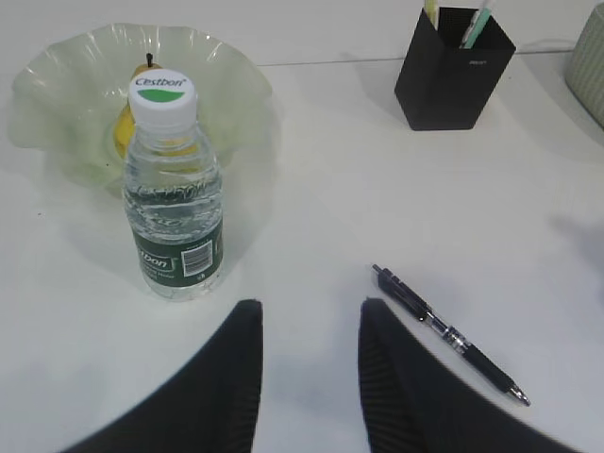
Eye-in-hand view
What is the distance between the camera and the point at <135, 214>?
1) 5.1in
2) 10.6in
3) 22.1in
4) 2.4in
2)

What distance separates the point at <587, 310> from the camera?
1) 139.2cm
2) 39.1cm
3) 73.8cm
2)

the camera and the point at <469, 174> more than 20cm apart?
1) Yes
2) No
1)

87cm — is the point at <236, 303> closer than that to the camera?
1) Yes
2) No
1)

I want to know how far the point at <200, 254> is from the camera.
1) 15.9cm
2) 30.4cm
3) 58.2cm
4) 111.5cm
2)

